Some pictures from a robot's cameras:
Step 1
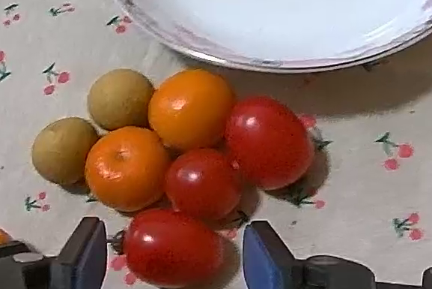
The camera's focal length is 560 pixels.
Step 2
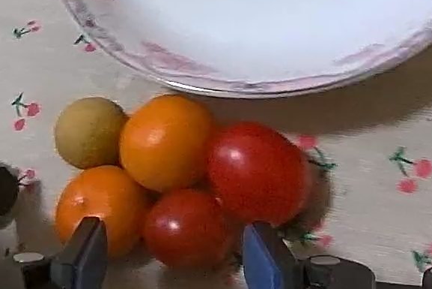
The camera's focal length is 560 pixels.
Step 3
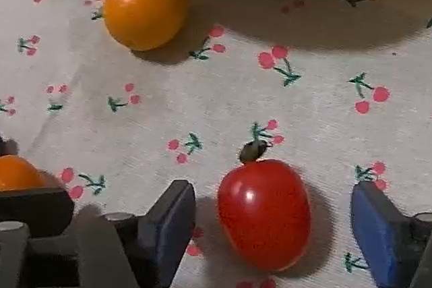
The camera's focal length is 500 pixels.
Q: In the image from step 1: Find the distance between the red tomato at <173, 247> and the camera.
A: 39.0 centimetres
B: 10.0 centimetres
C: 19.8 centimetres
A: C
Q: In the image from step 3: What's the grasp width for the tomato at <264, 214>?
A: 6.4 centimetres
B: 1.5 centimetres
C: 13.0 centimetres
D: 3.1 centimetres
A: D
